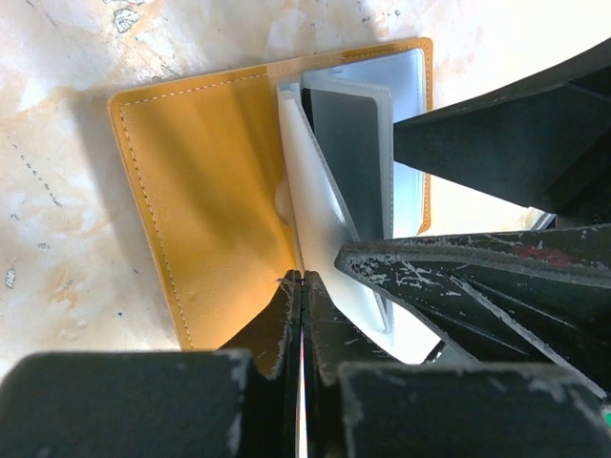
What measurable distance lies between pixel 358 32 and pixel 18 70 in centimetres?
12.9

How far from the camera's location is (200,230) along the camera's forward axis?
15.7 centimetres

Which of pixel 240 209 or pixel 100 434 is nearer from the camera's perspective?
pixel 100 434

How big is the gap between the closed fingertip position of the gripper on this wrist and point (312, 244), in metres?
0.014

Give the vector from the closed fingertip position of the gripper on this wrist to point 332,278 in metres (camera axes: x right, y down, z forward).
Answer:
(0.011, -0.001, 0.001)

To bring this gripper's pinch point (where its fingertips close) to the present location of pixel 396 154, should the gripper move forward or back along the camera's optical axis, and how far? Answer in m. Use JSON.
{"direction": "forward", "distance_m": 0.020}

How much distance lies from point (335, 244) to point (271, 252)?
0.045m

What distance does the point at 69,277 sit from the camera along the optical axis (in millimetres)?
134

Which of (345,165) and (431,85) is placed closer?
(345,165)

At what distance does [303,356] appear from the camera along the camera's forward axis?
82 mm

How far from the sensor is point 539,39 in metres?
0.271

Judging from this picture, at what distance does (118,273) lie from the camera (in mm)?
144

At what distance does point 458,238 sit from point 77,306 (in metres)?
0.123

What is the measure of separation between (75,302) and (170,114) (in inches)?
2.79

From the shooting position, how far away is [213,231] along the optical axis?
16.1 centimetres

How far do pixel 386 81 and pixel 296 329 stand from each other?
0.448ft

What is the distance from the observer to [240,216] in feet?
0.546

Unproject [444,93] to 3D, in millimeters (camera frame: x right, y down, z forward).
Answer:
(76, -74, 225)

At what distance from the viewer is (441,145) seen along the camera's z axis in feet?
0.522

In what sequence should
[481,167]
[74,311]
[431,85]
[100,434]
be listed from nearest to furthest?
[100,434] → [74,311] → [481,167] → [431,85]

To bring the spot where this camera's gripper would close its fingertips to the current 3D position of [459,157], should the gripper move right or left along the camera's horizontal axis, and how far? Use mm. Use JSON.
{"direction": "right", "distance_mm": 61}

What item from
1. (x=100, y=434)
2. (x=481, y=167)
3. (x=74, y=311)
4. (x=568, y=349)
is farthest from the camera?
(x=481, y=167)

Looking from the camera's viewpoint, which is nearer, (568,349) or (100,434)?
(100,434)

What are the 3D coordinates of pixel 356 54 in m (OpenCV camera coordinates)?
(0.022, -0.076, 0.180)

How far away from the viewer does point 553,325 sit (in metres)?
0.110

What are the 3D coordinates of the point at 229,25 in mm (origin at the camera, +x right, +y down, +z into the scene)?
(-27, -71, 143)

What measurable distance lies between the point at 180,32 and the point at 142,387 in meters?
0.131
